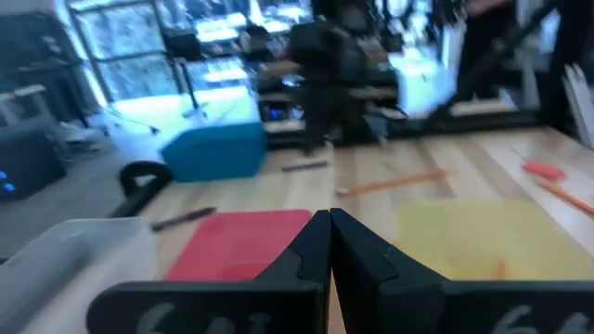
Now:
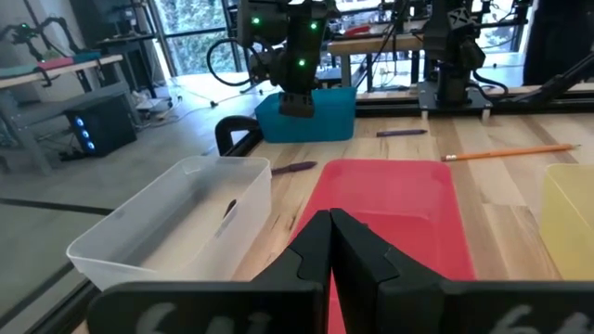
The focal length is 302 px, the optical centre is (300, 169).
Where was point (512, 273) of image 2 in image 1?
hidden
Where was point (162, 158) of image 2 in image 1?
[97, 193]
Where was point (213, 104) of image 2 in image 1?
[154, 130]
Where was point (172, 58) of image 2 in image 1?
[106, 84]
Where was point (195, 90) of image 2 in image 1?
[134, 117]
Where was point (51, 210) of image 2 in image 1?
out of view
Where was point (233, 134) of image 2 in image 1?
[137, 180]
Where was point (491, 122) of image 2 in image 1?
[387, 148]
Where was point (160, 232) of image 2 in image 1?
[19, 316]
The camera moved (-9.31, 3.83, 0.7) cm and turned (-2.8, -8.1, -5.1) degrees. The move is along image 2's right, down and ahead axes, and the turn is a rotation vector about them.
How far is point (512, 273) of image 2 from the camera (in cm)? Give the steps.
In image 1: hidden, so can't triangulate
Estimated depth ~ 25.9 cm
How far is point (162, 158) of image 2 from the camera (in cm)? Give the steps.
In image 1: (97, 193)
Lens distortion: small
Without the rotation = (97, 193) rotated by (2.8, 8.1, 5.1) degrees = (154, 162)
Parallax in x = 154 - 162 = -8 px, too small to triangulate
Estimated depth ~ 270.8 cm
